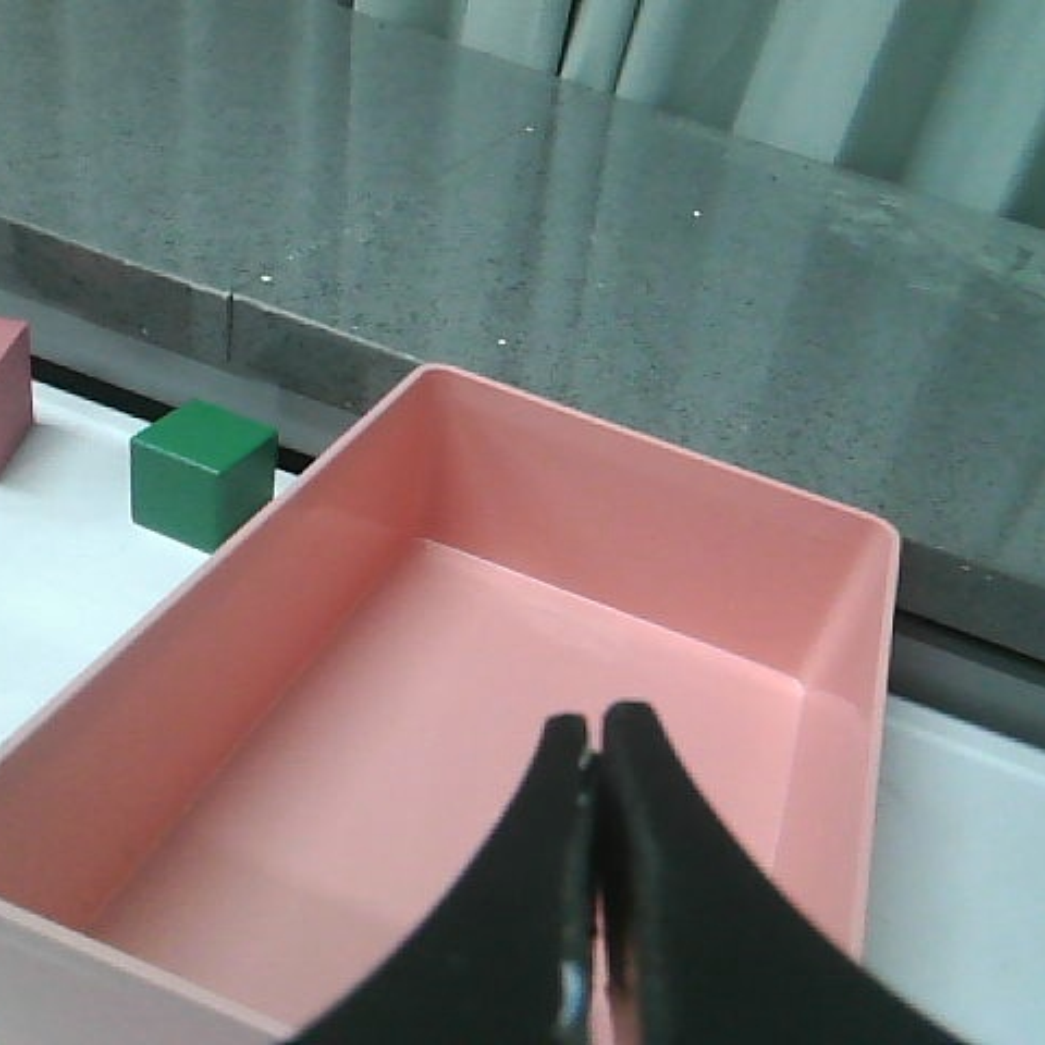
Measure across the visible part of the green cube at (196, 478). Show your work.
True size: about 6.6 cm
Opposite edges: (174, 537), (223, 411)
Size in pixels = sqrt((223 - 174)^2 + (537 - 411)^2) = 135 px
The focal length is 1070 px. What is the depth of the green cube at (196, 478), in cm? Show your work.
Depth = focal length * true size / size in pixels = 1070 * 6.6 / 135 = 52.3 cm
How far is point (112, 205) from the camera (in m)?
0.593
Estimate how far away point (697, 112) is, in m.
1.104
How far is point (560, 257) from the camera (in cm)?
69.1
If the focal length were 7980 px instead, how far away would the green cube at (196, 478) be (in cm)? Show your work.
Depth = focal length * true size / size in pixels = 7980 * 6.6 / 135 = 390.1 cm
